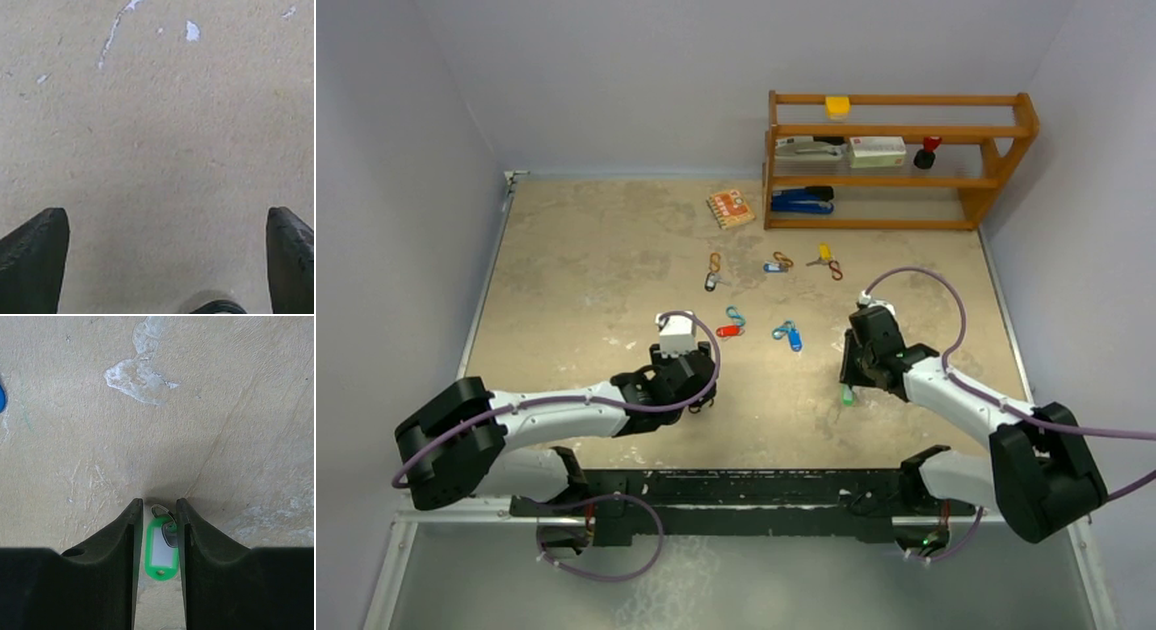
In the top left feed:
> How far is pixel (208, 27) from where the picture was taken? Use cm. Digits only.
19.1
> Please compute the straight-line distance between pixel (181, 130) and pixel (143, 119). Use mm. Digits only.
14
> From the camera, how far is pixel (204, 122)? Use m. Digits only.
0.191
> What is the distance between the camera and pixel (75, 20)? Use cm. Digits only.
18.5
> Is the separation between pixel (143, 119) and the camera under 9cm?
No
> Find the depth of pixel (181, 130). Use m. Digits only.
0.190
